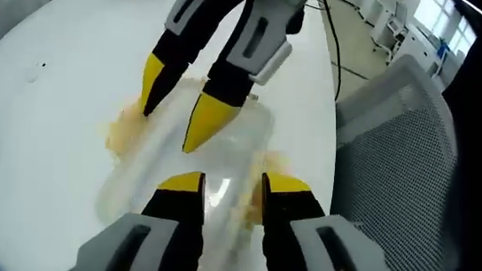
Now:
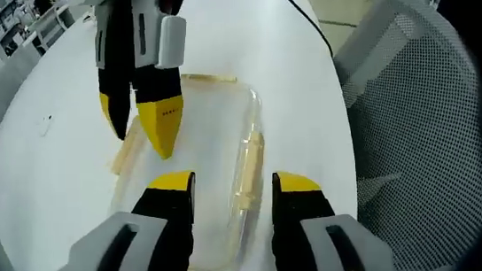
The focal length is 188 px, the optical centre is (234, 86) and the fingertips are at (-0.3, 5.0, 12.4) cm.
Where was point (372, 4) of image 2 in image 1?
[387, 69]
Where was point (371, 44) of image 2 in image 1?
[374, 103]
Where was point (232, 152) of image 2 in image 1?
[239, 164]
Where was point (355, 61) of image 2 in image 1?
[355, 113]
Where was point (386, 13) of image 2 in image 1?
[398, 82]
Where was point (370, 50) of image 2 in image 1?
[371, 108]
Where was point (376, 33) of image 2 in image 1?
[382, 95]
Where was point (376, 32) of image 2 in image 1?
[382, 94]
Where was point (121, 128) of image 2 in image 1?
[152, 105]
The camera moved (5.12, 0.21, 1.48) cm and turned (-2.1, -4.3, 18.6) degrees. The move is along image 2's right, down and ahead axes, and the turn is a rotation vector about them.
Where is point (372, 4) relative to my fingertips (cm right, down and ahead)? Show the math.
In image 1: (387, 69)
Lens distortion: too large to triangulate
Estimated depth ≈ 19.1 cm
Right of the camera ≈ 19.4 cm
Down from the camera ≈ -11.4 cm
From the fingertips = (right, down, depth) - fingertips = (19.4, -11.4, 19.1) - (-0.3, 5.0, 12.4) = (19.7, -16.4, 6.7) cm
Would closing now pinch that exact spot? no
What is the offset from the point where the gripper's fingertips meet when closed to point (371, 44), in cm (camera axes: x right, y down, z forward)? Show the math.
In image 1: (374, 103)
Lens distortion: too large to triangulate
Estimated depth ≈ 21.9 cm
Right of the camera ≈ 20.5 cm
Down from the camera ≈ -6.2 cm
From the fingertips = (right, down, depth) - fingertips = (20.5, -6.2, 21.9) - (-0.3, 5.0, 12.4) = (20.8, -11.2, 9.5) cm
Would closing now pinch that exact spot? no
